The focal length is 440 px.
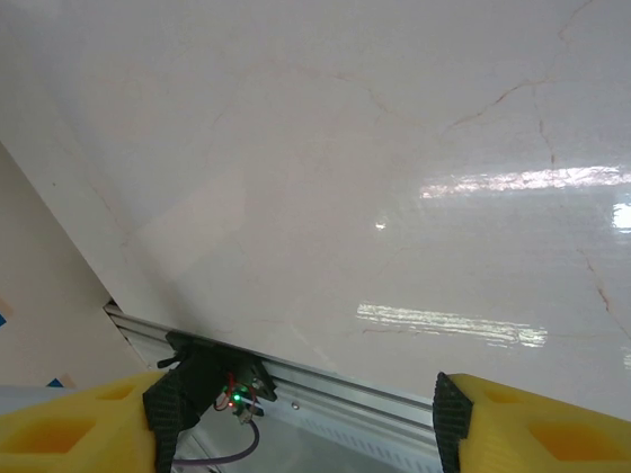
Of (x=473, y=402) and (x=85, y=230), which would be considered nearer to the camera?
(x=473, y=402)

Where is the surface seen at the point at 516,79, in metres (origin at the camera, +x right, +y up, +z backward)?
(0.081, 0.063, -0.180)

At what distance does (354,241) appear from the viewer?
0.292 meters

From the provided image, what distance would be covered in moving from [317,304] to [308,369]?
11.1 cm

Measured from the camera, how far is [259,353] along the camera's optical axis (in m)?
0.487

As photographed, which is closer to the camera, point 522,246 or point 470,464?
point 470,464

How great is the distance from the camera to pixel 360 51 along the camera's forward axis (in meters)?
0.211

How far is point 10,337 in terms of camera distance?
2.172 ft

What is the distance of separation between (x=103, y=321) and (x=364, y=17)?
0.740m

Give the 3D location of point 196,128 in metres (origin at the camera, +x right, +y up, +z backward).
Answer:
(-0.087, 0.079, -0.320)

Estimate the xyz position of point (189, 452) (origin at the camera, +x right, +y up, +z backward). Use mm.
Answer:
(-289, -496, -1004)

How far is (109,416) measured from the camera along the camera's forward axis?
0.069 meters

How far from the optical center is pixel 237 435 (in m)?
0.731

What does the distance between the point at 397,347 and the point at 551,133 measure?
19.8 centimetres

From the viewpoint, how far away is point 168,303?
567 mm

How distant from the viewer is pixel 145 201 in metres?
0.435

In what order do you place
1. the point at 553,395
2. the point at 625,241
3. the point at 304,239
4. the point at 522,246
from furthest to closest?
1. the point at 304,239
2. the point at 553,395
3. the point at 522,246
4. the point at 625,241

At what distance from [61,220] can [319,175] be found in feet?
1.696

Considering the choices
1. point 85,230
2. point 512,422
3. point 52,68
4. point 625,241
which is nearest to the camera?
point 512,422

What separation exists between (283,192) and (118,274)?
411mm

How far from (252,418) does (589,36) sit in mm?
611

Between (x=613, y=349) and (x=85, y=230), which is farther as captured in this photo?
(x=85, y=230)

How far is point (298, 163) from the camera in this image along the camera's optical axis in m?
0.281
